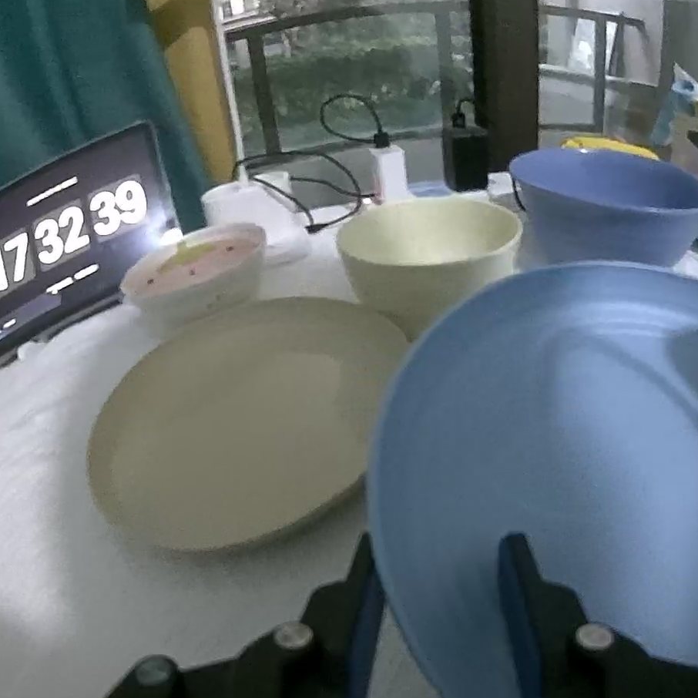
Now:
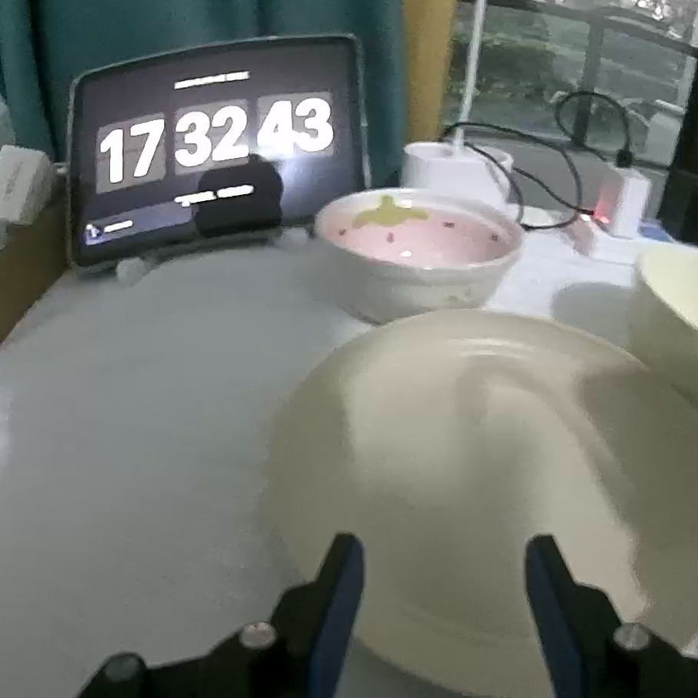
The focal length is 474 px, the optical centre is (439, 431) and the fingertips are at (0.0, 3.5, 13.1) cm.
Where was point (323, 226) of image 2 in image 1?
[128, 283]
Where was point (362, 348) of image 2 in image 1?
[149, 361]
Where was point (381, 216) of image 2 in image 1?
[182, 258]
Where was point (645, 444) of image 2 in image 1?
[355, 367]
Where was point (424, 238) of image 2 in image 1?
[214, 264]
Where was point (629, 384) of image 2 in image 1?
[343, 325]
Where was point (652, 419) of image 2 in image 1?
[359, 346]
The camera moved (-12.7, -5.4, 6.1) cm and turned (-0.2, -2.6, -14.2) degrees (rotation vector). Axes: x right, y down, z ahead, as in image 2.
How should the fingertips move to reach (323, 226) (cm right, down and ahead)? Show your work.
Same point in image 1: (128, 283)
Lens distortion: too large to triangulate
Depth ≈ 24.0 cm
Right of the camera ≈ -6.4 cm
Down from the camera ≈ -11.4 cm
Offset = (right, down, depth) - fingertips = (-6.4, -11.4, 24.0) - (0.0, 3.5, 13.1) = (-6.4, -14.9, 10.9) cm
Would closing now pinch that exact spot? no
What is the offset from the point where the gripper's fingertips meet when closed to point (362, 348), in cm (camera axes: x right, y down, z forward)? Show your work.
Same point in image 1: (149, 361)
Lens distortion: too large to triangulate
Depth ≈ 21.5 cm
Right of the camera = (x - centre x) · depth / focal length = (362 - 439) · 21.5 / 474 = -3.5 cm
Down from the camera = (y - centre y) · depth / focal length = (348 - 431) · 21.5 / 474 = -3.8 cm
Offset = (right, down, depth) - fingertips = (-3.5, -3.8, 21.5) - (0.0, 3.5, 13.1) = (-3.5, -7.3, 8.4) cm
Would closing now pinch that exact spot? no
